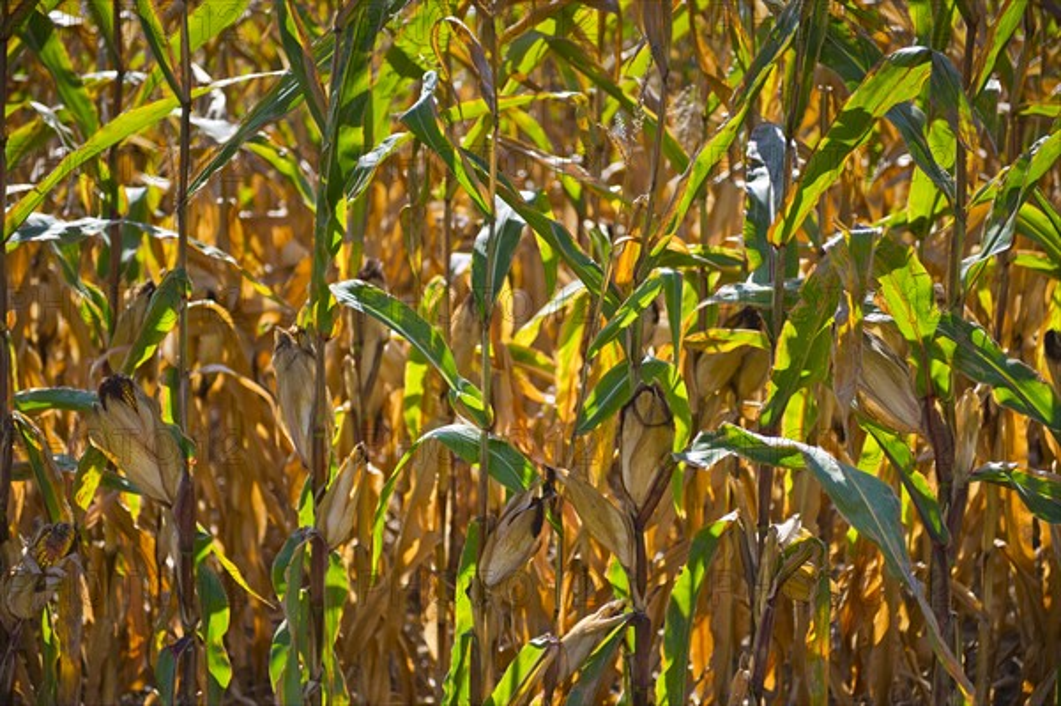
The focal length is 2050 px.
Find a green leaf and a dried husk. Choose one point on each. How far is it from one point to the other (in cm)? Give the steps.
Green leaf: at (853, 131), depth ≈ 308.0 cm
Dried husk: at (297, 388), depth ≈ 331.1 cm
Gap in the image plane ≈ 94.7 cm
Depth gap = 331.1 - 308.0 = 23.1 cm
Distance = √(gap in the image plane² + depth gap²) = √(94.7² + 23.1²) = 97.5 cm
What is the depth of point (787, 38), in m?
3.033
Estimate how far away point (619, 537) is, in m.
3.213
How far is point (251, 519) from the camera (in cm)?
427.8
